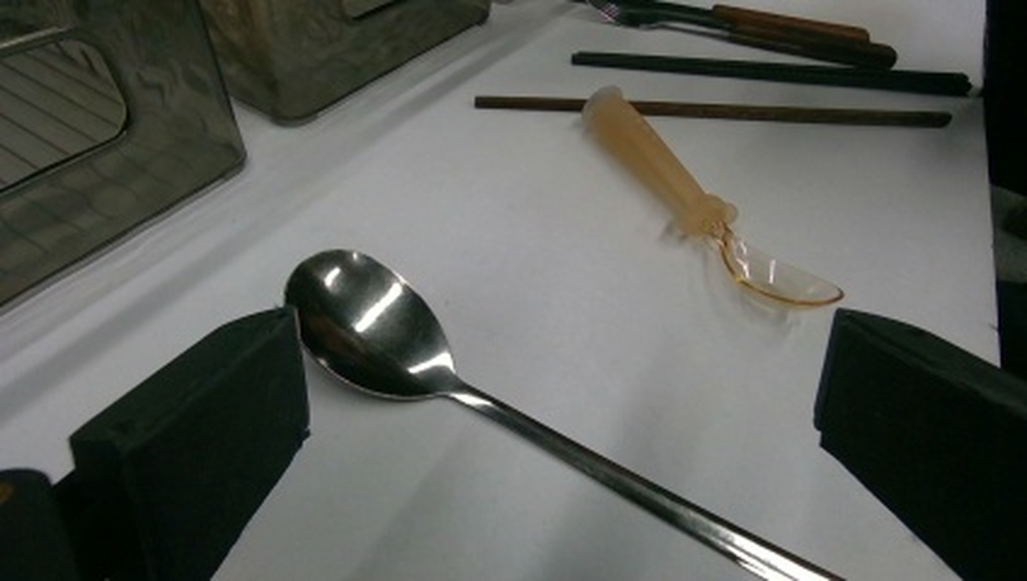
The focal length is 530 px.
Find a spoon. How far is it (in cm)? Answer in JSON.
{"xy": [778, 282], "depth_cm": 19.1}
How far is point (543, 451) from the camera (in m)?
0.14
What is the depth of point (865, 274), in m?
0.20
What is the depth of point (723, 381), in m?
0.16
